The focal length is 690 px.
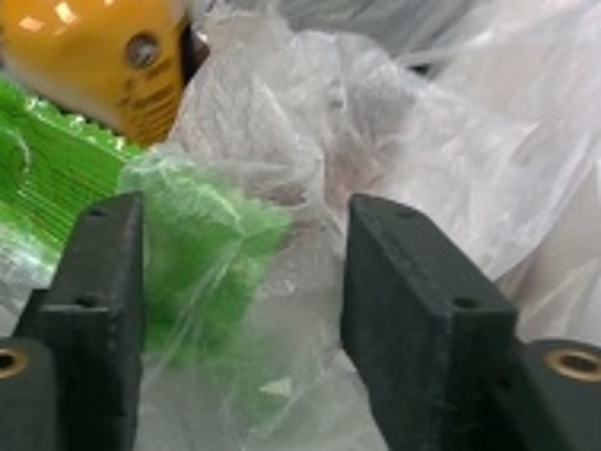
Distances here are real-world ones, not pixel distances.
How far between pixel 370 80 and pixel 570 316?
0.123 m

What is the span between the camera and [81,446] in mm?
74

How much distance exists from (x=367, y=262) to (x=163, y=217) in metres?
0.038

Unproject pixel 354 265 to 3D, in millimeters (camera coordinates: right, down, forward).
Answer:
(7, 6, 105)

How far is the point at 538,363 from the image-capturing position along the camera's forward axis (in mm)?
75

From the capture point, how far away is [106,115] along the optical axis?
19.4cm

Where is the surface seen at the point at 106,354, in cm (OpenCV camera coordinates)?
(-2.1, 1.4, 7.2)

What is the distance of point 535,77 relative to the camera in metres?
0.159

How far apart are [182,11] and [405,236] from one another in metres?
0.129

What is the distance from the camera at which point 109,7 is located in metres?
0.180

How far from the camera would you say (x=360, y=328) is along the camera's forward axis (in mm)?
100

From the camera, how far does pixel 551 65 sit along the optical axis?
0.161m

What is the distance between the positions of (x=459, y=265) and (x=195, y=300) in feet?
0.161

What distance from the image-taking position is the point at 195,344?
0.122 metres

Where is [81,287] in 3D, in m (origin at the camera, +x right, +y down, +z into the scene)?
(-0.025, 0.007, 0.076)

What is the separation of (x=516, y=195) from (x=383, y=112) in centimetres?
3.1

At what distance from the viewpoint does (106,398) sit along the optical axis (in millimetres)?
73
